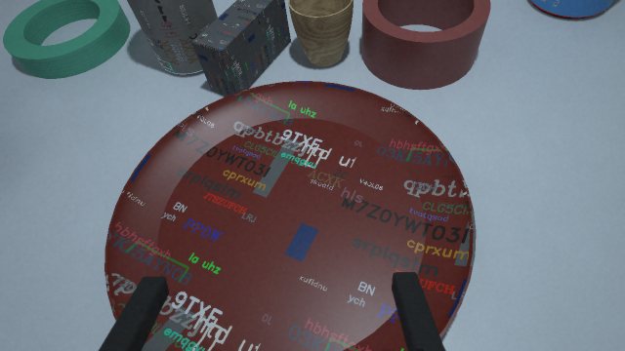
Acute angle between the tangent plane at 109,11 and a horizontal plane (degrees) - 0°
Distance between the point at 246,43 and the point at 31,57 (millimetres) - 211 mm
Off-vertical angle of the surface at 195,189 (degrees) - 90°
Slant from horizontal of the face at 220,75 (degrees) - 90°
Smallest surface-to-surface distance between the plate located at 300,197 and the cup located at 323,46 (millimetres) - 32 mm
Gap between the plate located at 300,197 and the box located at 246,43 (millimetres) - 8 mm
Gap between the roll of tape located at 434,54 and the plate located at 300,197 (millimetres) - 32 mm
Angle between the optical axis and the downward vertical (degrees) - 34°
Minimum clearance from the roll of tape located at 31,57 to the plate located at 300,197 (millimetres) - 146 mm
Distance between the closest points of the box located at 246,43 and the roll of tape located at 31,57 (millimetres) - 125 mm
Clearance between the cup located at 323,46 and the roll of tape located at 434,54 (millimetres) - 8 mm
